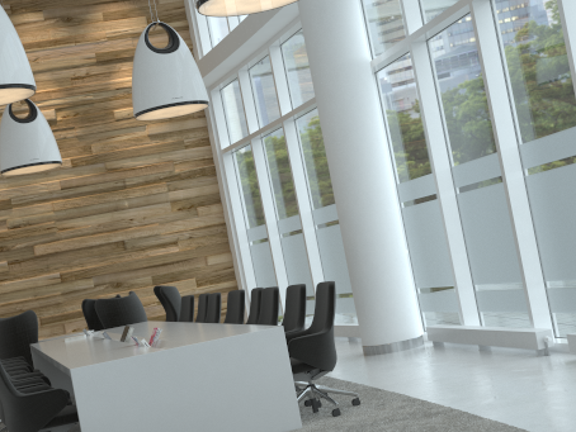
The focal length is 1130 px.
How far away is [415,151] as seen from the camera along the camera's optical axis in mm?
12332

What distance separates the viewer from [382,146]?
40.1ft

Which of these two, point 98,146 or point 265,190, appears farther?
point 98,146

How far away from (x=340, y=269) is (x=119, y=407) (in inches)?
318

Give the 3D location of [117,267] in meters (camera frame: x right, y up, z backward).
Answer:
(-2.86, -0.87, -18.75)

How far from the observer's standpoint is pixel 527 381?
815cm

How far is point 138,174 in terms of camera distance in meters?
18.9

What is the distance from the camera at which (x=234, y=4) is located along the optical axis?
8.21 meters

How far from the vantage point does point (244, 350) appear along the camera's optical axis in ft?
25.5

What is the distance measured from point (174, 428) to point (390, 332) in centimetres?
479

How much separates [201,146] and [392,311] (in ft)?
26.3

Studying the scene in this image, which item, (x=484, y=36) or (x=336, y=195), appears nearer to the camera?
(x=484, y=36)

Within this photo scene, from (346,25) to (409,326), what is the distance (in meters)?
3.29

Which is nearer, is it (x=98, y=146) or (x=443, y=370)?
(x=443, y=370)

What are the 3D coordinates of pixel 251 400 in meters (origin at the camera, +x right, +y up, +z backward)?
(-0.25, -1.28, -7.75)

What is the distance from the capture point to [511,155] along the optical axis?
9.97 meters

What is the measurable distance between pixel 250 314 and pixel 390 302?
1.82m

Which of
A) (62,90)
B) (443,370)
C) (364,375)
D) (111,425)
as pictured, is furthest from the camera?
(62,90)

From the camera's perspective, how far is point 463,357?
10333 mm

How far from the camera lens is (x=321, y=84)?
12.2 meters

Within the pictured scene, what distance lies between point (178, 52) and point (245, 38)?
130 inches

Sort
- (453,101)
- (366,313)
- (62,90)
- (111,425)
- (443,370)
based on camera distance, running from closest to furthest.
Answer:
(111,425)
(443,370)
(453,101)
(366,313)
(62,90)

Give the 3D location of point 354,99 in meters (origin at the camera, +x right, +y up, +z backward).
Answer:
(0.71, 1.25, -12.10)
